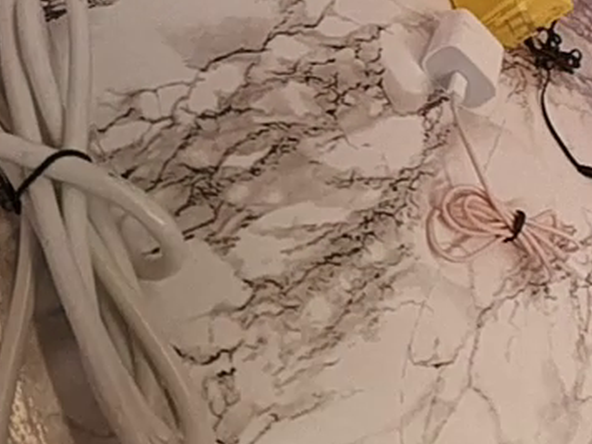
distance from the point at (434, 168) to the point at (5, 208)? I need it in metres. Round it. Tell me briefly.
Just about 0.20 meters.
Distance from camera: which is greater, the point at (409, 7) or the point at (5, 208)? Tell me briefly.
That would be the point at (409, 7).
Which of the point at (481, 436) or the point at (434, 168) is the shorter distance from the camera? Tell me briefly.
Should be the point at (481, 436).
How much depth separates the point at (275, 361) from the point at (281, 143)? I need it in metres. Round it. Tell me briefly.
0.03 meters farther.
